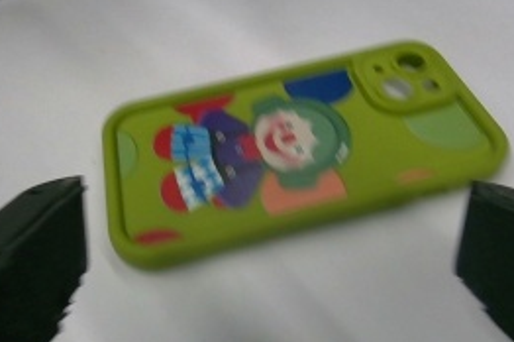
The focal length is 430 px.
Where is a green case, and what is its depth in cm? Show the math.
Position in the image: (267, 154)
Endpoints: (106, 197), (473, 97)
Span in the image = √((473 - 106)² + (197 - 97)²) = 380 px
Real span ≈ 14.9 cm
Distance from the camera = focal length · real span / span in the image = 430 · 14.9 / 380 = 16.9 cm
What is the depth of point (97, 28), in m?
0.244
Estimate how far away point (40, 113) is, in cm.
20.7
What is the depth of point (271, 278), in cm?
14.7
